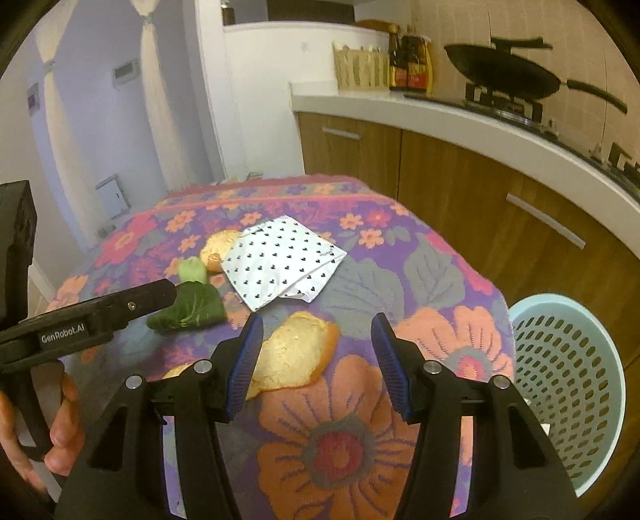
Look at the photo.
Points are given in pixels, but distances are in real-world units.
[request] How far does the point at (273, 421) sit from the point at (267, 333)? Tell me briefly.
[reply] 6.5 cm
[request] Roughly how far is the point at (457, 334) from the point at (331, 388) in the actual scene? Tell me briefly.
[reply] It comes to 9.4 cm.
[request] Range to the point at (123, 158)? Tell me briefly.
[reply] 137.0 cm from the camera.
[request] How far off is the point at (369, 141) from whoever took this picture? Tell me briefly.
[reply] Around 48.3 cm.
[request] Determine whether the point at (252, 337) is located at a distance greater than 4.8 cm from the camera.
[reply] Yes
